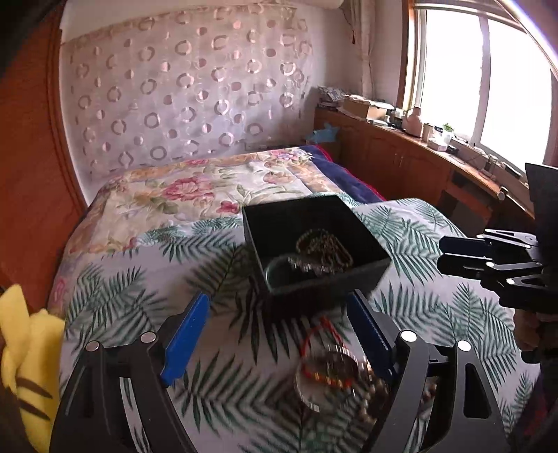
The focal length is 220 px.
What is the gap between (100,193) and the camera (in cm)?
88.9

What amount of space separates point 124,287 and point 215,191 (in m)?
0.790

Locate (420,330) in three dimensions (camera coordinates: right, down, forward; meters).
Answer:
(0.158, 0.104, 0.185)

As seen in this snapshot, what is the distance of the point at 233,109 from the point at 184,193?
3.980 feet

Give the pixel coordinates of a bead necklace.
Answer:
(326,246)

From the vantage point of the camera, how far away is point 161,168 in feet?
3.737

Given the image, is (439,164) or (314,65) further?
(314,65)

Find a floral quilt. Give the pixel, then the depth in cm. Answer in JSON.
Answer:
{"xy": [209, 188], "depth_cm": 96.6}

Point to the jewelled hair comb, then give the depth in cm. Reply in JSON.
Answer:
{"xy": [307, 267], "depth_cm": 23.1}

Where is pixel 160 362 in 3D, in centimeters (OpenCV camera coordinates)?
(-4.5, 4.8, 6.2)

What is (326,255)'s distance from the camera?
26.5 cm

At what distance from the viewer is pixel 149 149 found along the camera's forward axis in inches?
61.48

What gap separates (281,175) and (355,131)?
37.79 inches

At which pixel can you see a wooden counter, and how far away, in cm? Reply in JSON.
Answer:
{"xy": [419, 164], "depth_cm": 112.4}

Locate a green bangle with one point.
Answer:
(279, 275)

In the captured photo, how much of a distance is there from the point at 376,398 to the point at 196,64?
6.884 ft

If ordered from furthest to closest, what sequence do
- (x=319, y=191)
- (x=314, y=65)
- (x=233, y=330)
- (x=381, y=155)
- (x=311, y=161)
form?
(x=314, y=65)
(x=381, y=155)
(x=311, y=161)
(x=319, y=191)
(x=233, y=330)

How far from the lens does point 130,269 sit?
239mm

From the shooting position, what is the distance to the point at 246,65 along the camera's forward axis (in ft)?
4.681

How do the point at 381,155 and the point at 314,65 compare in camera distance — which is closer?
the point at 381,155

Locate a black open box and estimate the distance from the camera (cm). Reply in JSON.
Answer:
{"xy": [349, 275], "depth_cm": 17.7}

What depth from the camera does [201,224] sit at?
0.735m

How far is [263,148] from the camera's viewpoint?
6.611ft
